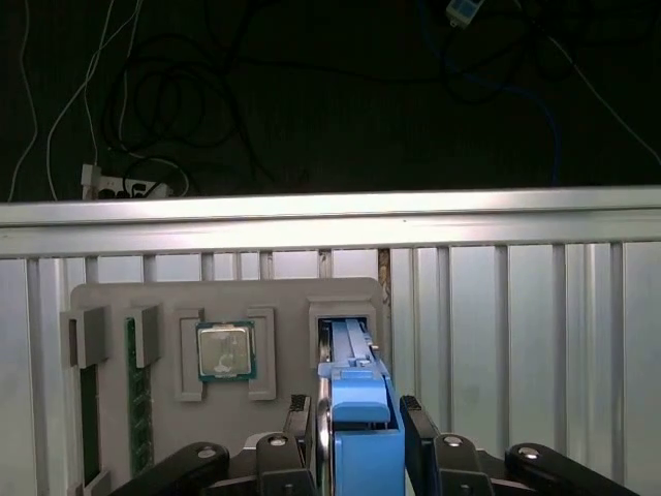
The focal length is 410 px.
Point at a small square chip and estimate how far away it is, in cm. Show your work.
Pixel: (225, 343)
Edge pixels: (224, 323), (227, 379)
Span in the image = √((227 − 224)² + (379 − 323)²) = 56 px
Real span ≈ 3.6 cm
Depth = focal length × real span ÷ span in the image = 410 × 3.6 ÷ 56 = 26.4 cm
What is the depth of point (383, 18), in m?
1.089
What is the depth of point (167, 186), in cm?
110.1
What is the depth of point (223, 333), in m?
0.257
